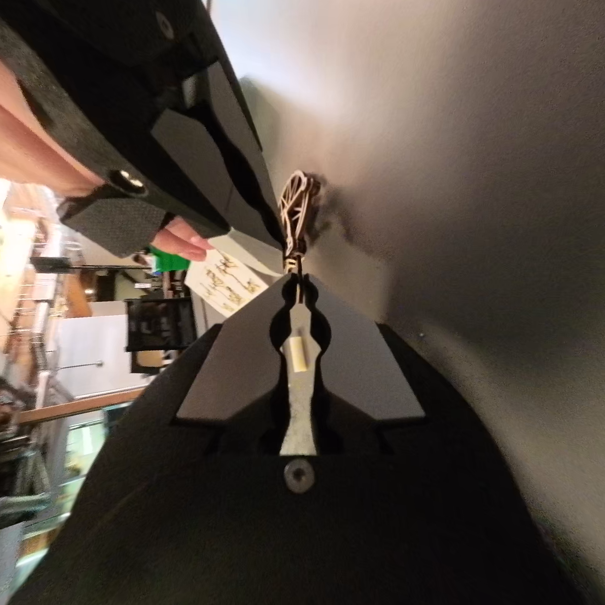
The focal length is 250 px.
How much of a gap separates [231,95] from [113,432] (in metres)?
0.133

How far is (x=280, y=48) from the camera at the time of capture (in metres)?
0.209

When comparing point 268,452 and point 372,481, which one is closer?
point 372,481

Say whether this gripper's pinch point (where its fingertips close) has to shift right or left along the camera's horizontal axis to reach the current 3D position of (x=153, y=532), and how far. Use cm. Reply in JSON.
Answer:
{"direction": "left", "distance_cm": 2.5}

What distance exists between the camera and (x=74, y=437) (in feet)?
16.081

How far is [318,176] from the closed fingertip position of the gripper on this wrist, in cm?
7.4

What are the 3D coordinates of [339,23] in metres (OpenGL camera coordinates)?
(0.021, 0.160, -0.145)

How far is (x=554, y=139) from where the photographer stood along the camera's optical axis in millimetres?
72

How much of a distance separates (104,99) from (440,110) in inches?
4.40

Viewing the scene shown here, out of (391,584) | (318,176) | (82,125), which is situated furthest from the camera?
(318,176)

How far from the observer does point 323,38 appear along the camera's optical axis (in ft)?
0.522

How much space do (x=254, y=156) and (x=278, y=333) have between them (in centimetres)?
8.8

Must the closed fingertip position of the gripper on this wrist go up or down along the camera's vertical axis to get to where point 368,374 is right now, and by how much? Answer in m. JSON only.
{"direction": "down", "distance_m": 0.037}

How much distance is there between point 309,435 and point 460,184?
0.193 m

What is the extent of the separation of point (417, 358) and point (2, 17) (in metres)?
0.122

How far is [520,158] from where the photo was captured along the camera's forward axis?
79 mm

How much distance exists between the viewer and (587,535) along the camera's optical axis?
0.070m

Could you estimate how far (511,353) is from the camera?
0.274 ft

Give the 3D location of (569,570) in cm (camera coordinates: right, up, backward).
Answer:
(7.8, -7.8, -7.4)

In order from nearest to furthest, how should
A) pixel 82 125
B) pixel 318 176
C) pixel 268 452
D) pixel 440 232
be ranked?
pixel 82 125
pixel 440 232
pixel 318 176
pixel 268 452

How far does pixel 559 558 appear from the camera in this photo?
7.6 cm

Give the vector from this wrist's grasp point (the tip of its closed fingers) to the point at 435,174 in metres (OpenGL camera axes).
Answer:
(0.053, 0.037, 0.050)

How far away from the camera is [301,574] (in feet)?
0.128

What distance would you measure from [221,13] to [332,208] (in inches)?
15.93

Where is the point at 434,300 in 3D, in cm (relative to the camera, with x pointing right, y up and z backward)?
(5.5, 0.1, -10.5)

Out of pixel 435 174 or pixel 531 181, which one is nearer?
pixel 531 181

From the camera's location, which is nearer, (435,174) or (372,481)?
(372,481)
